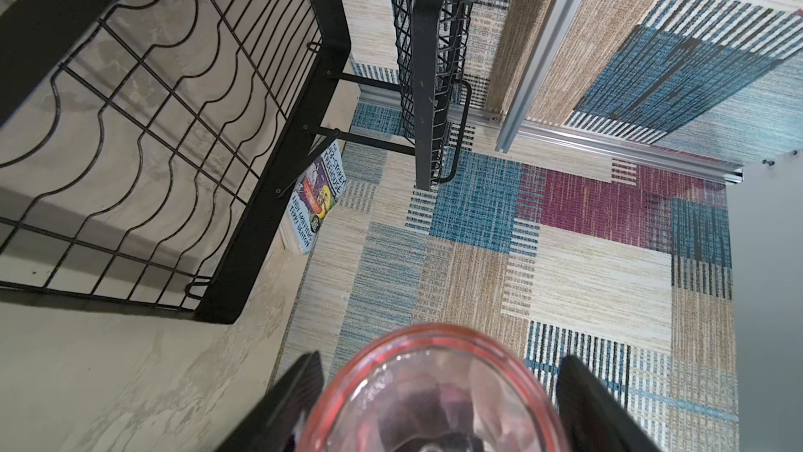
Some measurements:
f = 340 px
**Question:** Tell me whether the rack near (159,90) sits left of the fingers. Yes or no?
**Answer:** Yes

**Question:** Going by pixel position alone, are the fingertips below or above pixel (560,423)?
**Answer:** Above

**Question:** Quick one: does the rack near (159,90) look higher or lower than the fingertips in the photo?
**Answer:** Higher

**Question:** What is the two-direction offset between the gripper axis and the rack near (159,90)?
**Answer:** 248mm to the left, 23mm up

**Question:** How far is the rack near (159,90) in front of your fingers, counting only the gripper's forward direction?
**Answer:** 236mm

